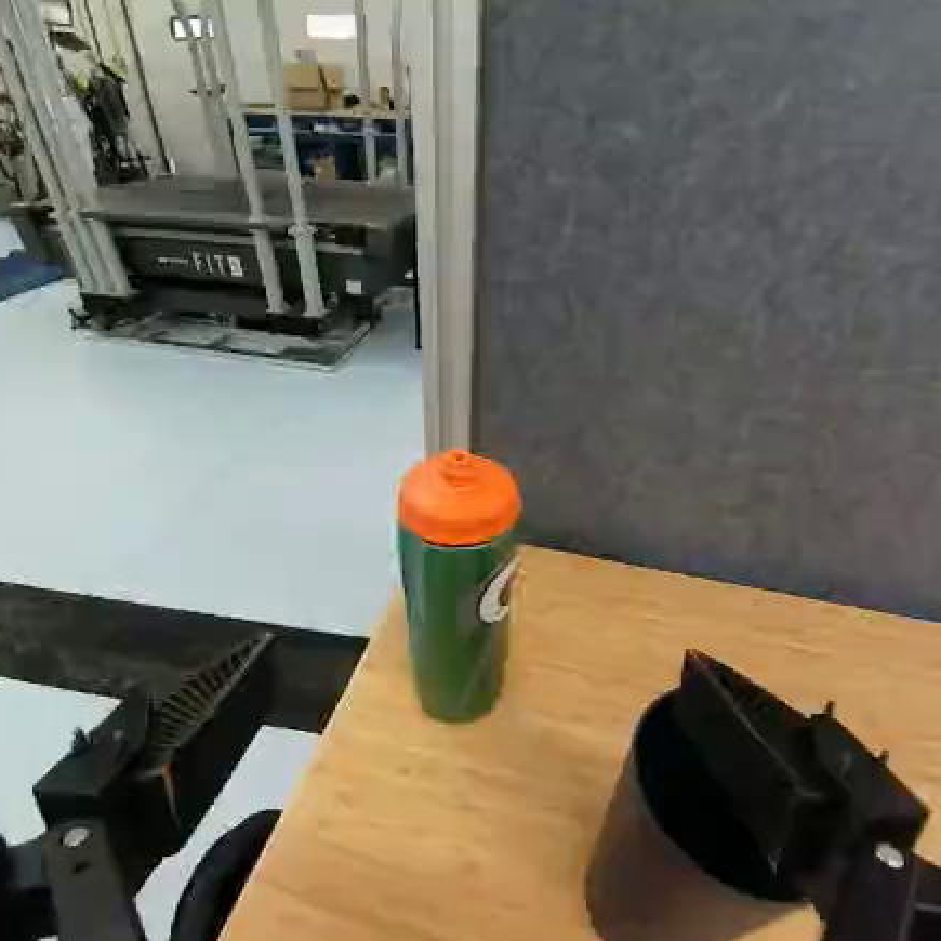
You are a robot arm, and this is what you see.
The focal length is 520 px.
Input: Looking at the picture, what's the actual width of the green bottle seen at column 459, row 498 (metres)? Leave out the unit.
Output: 0.064
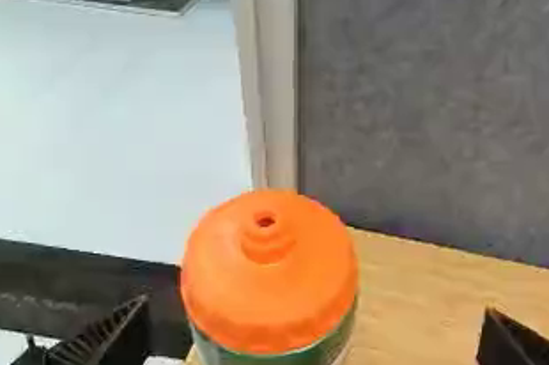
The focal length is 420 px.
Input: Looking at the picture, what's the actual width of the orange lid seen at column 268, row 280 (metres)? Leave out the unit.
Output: 0.067
